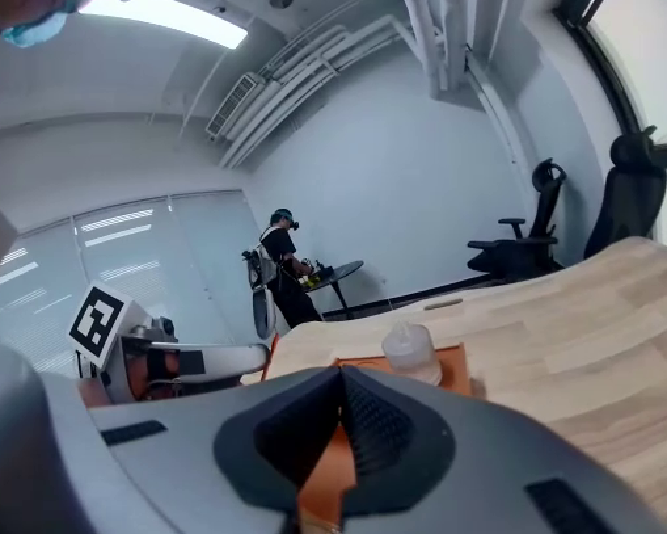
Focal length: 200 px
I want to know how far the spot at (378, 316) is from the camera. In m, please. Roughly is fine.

0.7 metres.

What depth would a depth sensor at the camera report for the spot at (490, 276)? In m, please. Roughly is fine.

1.7 metres.

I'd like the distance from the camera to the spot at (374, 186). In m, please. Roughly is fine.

2.1 metres.

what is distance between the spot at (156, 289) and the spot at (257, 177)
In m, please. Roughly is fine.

2.0 metres.

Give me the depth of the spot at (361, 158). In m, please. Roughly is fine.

2.0 metres.

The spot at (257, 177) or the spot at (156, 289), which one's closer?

The spot at (156, 289).

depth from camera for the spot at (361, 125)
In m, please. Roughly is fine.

1.9 metres.

